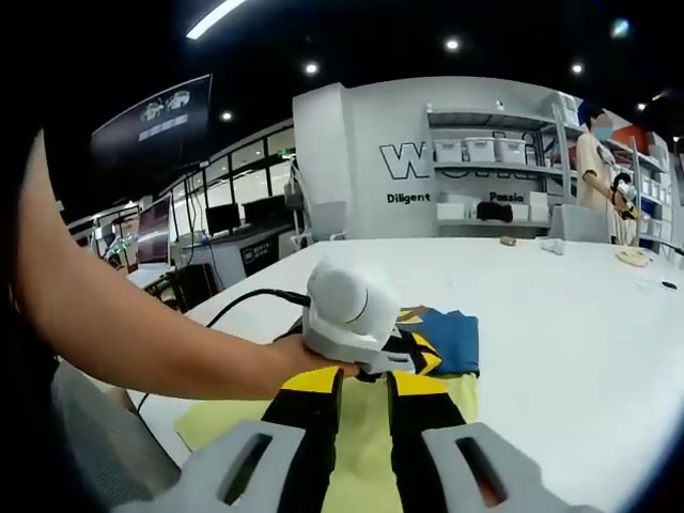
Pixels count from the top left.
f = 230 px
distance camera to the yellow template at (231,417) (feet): 0.7
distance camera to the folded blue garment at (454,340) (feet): 1.0
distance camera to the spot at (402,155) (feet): 8.0
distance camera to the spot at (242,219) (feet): 12.5
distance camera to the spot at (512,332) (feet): 1.0
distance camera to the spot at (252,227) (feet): 9.7
